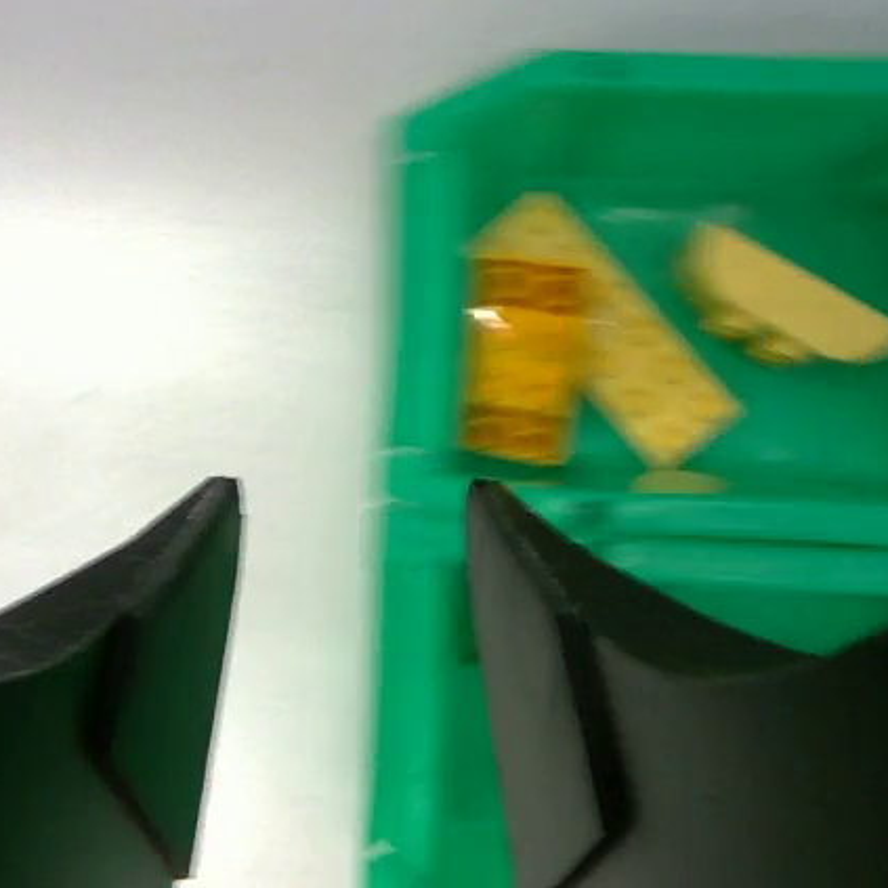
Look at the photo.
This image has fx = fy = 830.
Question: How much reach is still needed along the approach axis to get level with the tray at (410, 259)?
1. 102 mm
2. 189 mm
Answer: 1.

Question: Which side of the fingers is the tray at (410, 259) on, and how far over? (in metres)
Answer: Right: 0.017 m

